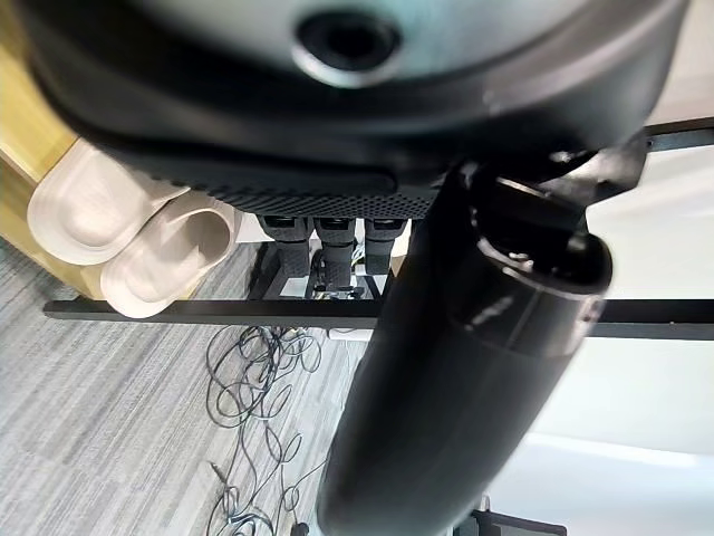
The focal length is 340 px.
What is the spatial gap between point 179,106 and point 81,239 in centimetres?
40.8

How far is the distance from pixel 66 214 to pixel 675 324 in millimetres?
548

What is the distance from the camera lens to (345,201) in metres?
0.074

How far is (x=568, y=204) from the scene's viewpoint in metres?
0.054

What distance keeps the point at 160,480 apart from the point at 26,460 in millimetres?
262

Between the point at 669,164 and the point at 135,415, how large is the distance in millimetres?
965

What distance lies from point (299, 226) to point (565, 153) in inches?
3.63

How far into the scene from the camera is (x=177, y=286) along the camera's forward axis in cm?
43.1

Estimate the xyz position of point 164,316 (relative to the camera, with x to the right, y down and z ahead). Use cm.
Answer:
(-26.9, 4.5, 43.6)

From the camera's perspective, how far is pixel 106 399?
616 mm

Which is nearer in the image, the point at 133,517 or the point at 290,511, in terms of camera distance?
the point at 133,517

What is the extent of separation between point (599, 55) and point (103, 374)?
79.7cm

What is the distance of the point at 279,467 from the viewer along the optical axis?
1050 mm

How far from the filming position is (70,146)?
1.143 feet

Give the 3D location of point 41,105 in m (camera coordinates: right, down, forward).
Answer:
(-0.336, -0.179, 0.336)

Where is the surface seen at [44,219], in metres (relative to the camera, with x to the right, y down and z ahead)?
(-0.317, -0.060, 0.322)

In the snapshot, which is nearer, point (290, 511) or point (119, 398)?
point (119, 398)

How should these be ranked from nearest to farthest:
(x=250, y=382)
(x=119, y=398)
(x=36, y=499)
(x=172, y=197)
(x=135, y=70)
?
(x=135, y=70) → (x=172, y=197) → (x=36, y=499) → (x=119, y=398) → (x=250, y=382)

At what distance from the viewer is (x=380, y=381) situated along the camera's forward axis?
5.8cm

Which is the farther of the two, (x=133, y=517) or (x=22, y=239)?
(x=133, y=517)

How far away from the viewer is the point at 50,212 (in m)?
0.326

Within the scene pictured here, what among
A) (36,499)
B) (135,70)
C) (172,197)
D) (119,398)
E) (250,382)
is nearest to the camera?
(135,70)

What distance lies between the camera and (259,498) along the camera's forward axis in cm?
97.7
